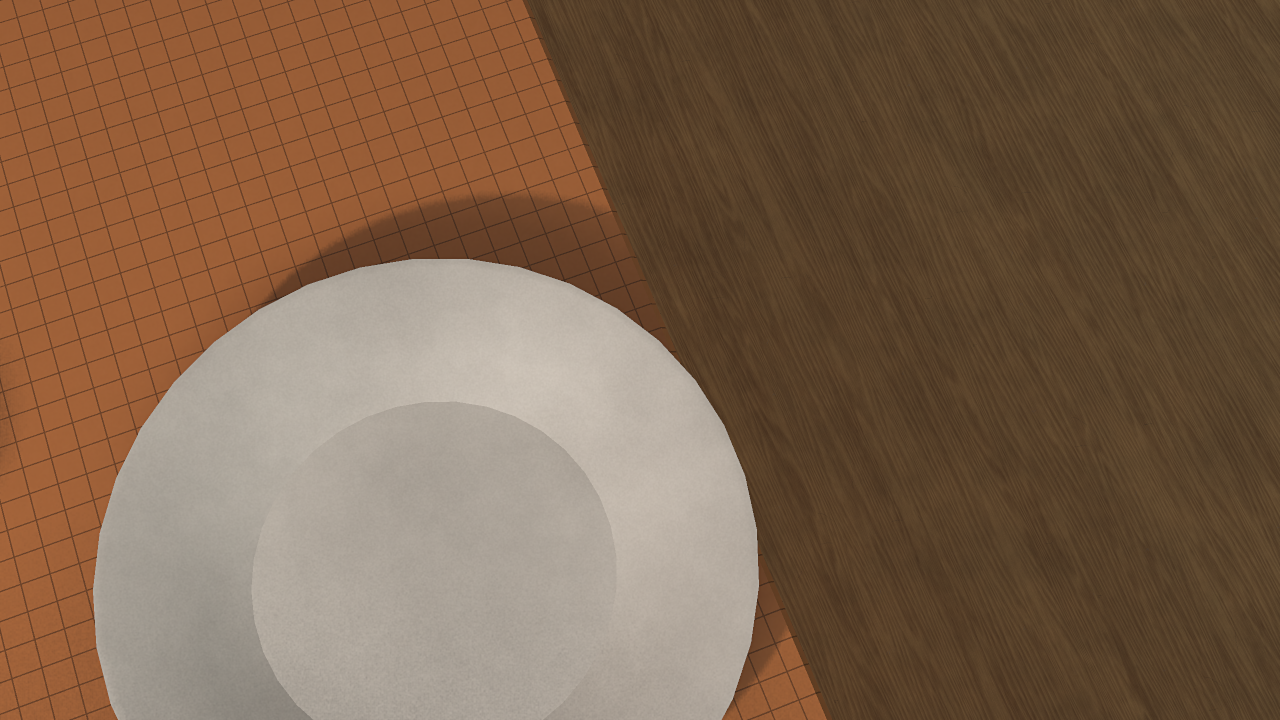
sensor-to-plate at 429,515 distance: 49.1 cm
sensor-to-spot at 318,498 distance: 49.2 cm
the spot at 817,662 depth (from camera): 110.2 cm
